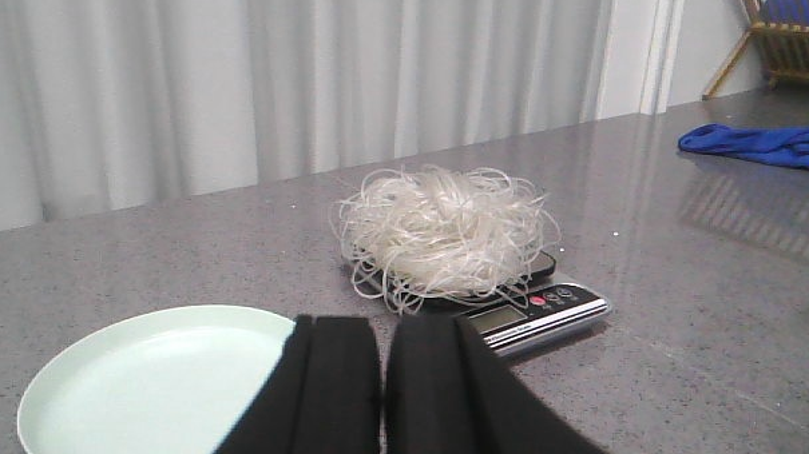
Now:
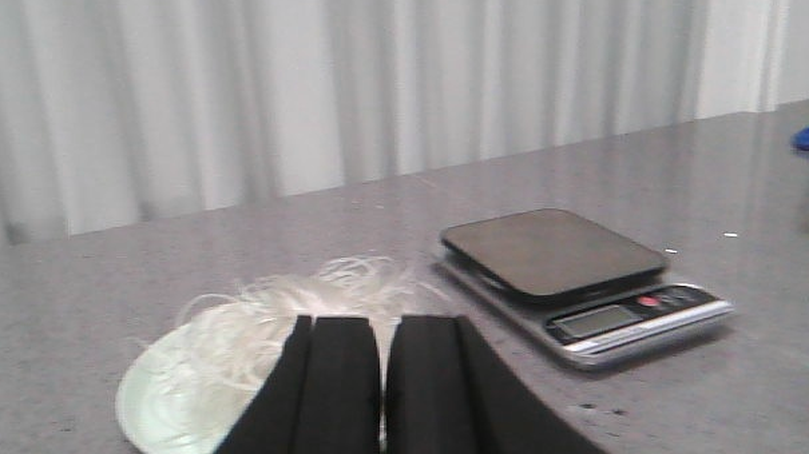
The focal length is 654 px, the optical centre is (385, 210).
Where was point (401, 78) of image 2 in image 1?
[314, 77]
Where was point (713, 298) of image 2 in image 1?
[594, 296]
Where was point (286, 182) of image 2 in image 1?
[199, 181]
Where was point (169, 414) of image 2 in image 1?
[71, 430]
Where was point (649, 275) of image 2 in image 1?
[541, 275]
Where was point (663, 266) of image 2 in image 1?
[555, 265]
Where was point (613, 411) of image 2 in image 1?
hidden
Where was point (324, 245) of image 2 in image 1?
[234, 246]
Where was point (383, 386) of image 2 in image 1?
on the gripper
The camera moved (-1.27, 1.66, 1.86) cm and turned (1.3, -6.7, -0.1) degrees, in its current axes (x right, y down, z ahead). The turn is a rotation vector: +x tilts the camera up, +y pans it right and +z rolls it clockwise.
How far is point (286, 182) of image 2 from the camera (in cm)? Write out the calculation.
Same point in image 1: (199, 181)
Lens distortion: small
Corrected for the turn = (199, 181) rotated by (-1.3, 6.7, 0.1) degrees = (280, 196)
Shift in y = 196 - 182 = 14 px
Pixels from centre = 196 - 210 = -14 px
Depth = (focal length * move down - pixels from centre * move ahead) / shift = (654 * 1.66 - (-14) * 1.86) / 14 = (1085.64 - (-26.04)) / 14 = 1111.68 / 14 = 79.4 cm
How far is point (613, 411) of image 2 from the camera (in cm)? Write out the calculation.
Same point in image 1: hidden, so can't triangulate
Depth by eye ~ 38.8 cm
